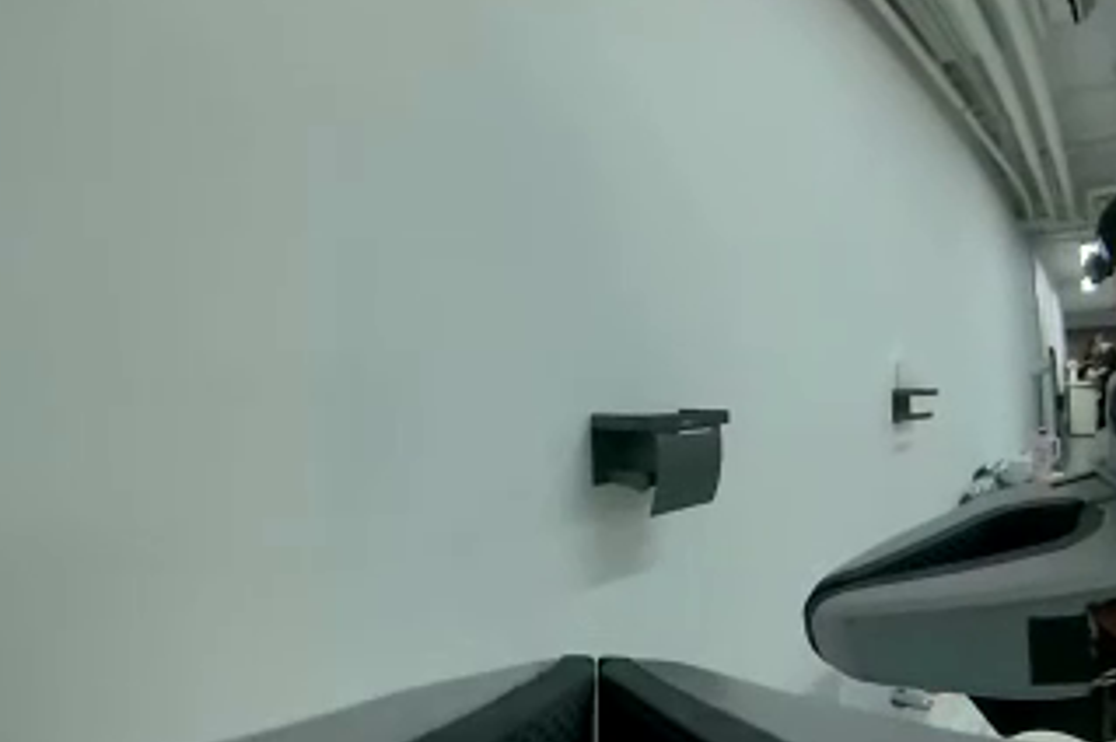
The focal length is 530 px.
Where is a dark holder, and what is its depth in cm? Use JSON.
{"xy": [659, 449], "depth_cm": 64.3}
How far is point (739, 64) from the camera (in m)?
0.974
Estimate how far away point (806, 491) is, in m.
1.078
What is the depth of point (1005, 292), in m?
2.809
